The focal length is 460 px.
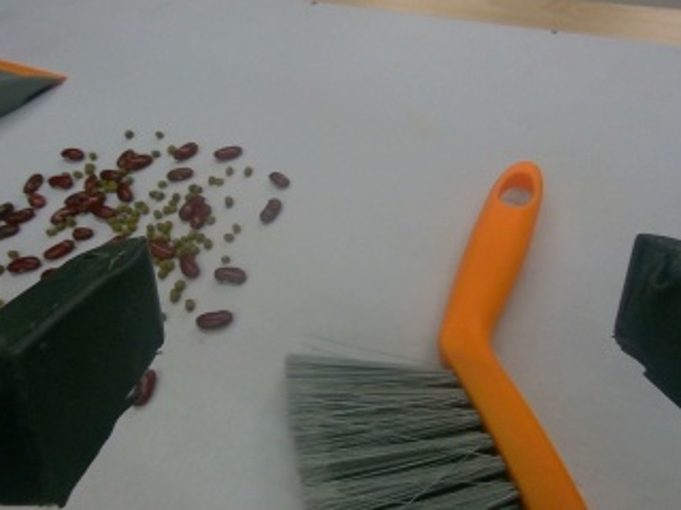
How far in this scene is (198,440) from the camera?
171 millimetres

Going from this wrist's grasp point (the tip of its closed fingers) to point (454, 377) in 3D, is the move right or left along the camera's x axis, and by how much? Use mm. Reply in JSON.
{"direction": "right", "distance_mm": 28}

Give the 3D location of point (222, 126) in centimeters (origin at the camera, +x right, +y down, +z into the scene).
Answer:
(-7.6, -8.3, 30.1)

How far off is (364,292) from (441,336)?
1.72 inches

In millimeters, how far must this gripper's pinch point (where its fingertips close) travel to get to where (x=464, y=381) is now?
66

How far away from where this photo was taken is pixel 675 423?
0.500ft

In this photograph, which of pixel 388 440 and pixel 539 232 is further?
pixel 539 232

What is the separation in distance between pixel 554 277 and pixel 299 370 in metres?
0.114

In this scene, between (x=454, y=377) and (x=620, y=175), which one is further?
(x=620, y=175)

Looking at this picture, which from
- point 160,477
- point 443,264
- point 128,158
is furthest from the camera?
point 128,158

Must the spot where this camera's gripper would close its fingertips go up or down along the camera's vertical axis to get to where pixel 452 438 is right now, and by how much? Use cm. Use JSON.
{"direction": "down", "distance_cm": 5.3}

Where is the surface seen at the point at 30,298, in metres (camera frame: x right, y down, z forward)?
(-0.044, 0.006, 0.066)

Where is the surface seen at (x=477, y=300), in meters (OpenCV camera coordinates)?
(0.053, 0.018, 0.177)

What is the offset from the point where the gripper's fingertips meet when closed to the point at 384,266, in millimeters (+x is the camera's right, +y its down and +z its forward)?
(8, -1, 99)

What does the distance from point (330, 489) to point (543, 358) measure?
0.301ft

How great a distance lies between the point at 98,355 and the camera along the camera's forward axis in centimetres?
7.0

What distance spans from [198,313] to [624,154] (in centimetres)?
22.9

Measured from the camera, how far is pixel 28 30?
1.441 ft

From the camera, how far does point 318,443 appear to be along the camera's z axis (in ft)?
0.509

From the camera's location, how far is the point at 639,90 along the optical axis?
272mm

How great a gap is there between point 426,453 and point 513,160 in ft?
0.543

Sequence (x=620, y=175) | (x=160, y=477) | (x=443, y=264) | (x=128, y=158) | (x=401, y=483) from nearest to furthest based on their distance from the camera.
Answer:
(x=401, y=483), (x=160, y=477), (x=443, y=264), (x=620, y=175), (x=128, y=158)

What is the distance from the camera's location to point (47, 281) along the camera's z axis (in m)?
0.071

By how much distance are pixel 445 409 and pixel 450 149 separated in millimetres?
154

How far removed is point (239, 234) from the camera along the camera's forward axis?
0.775 ft

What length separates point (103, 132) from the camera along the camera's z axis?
31.3 centimetres

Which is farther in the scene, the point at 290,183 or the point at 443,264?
the point at 290,183
